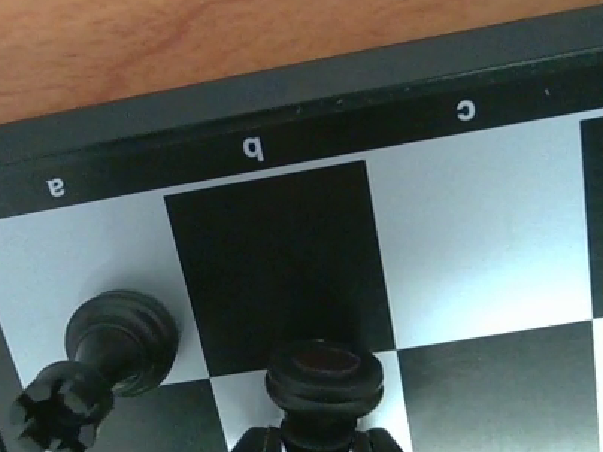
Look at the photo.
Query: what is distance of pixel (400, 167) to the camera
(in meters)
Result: 0.088 meters
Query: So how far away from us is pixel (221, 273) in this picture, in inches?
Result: 3.7 inches
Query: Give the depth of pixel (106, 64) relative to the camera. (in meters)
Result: 0.103 meters
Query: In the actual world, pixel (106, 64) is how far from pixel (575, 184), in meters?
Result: 0.080 meters
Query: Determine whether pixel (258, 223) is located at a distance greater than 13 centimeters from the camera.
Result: No
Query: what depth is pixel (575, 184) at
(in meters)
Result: 0.087 meters
